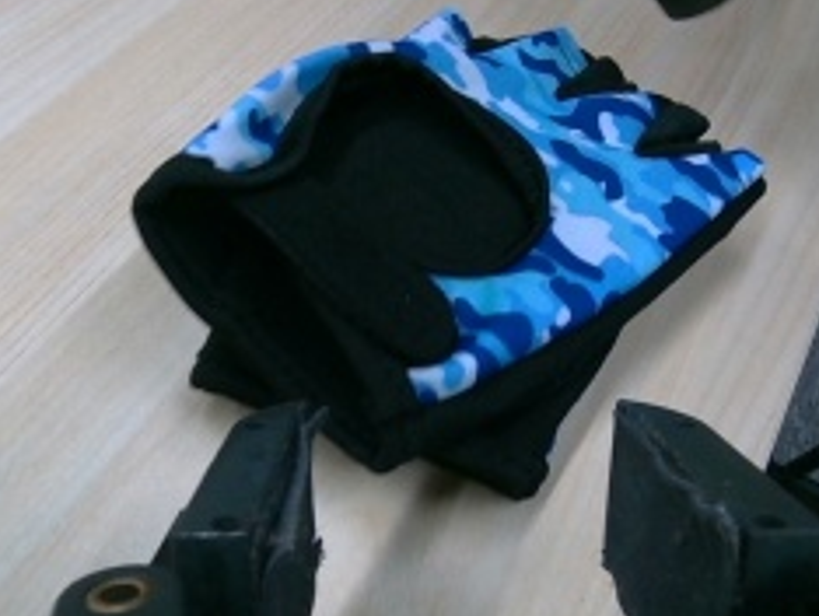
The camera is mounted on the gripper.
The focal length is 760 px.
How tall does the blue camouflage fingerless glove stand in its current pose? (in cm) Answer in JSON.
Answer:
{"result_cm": 3.8}
